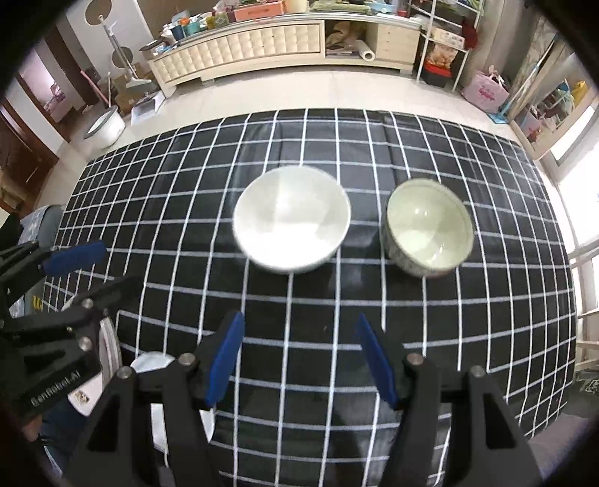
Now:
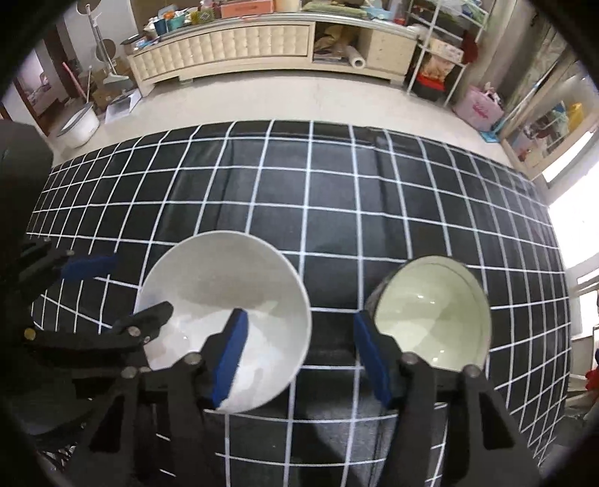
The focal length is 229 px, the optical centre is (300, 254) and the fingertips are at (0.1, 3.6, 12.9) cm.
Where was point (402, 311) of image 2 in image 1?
[410, 224]
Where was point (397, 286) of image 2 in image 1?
[403, 206]
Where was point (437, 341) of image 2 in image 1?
[437, 244]
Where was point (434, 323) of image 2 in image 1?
[434, 233]
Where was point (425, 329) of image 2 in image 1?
[428, 237]
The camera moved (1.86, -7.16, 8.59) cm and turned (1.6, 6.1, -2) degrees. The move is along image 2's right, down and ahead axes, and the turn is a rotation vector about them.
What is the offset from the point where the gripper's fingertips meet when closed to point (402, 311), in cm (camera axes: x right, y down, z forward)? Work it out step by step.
Same point in image 1: (410, 224)
Lens distortion: too large to triangulate
Depth by eye ≈ 17.5 cm
Right of the camera ≈ 8.6 cm
Down from the camera ≈ 4.8 cm
From the fingertips = (right, down, depth) - fingertips = (8.6, 4.8, 17.5) - (0.1, 3.6, 12.9) = (8.5, 1.2, 4.6) cm
Would the fingertips close on that exact spot? no
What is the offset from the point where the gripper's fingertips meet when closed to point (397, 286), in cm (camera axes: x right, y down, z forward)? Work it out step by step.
Same point in image 1: (403, 206)
Lens distortion: too large to triangulate
Depth by eye ≈ 15.2 cm
Right of the camera ≈ 6.9 cm
Down from the camera ≈ 2.3 cm
From the fingertips = (right, down, depth) - fingertips = (6.9, 2.3, 15.2) - (0.1, 3.6, 12.9) = (6.8, -1.3, 2.3) cm
Would the fingertips close on that exact spot? no
